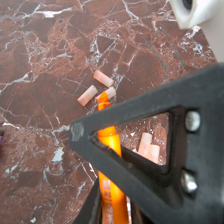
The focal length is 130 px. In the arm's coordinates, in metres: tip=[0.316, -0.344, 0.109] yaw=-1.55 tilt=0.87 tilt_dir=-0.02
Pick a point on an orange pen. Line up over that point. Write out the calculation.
Orange pen: pixel (109, 140)
Going straight down, the gripper lands at: (116, 184)
Error right in the image ~ -0.005 m
Error up in the image ~ 0.025 m
Image right, in the arm's axes = (cos(yaw), sin(yaw)) = (cos(-1.55), sin(-1.55)) = (0.021, -1.000)
Image up, in the arm's axes = (-sin(yaw), cos(yaw)) = (1.000, 0.021)
Move = error right * image right + error up * image up = -0.005 * (0.021, -1.000) + 0.025 * (1.000, 0.021) = (0.025, 0.006) m
New position = tip + move = (0.316, -0.344) + (0.025, 0.006) = (0.341, -0.338) m
Length of the move = sqrt(0.025**2 + 0.006**2) = 0.026 m
Lined up to begin with (within 0.02 m)? 0.026 >= 0.02, so no
